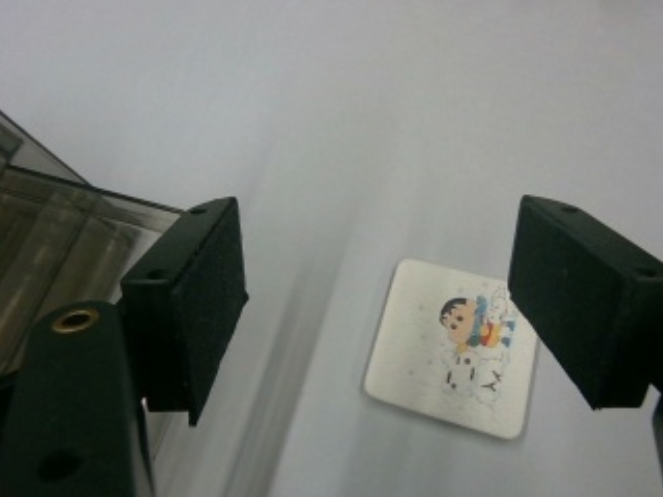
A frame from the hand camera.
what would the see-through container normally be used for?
It's normally for holding or storing things.
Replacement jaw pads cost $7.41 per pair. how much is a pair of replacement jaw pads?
A pair costs $7.41.
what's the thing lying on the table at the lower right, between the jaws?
It's a flat, pale square with rounded corners and a cartoon picture on it, like a coaster.
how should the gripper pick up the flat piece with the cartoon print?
Grip opposite edges, gently.
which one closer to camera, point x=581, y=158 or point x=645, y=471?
point x=645, y=471
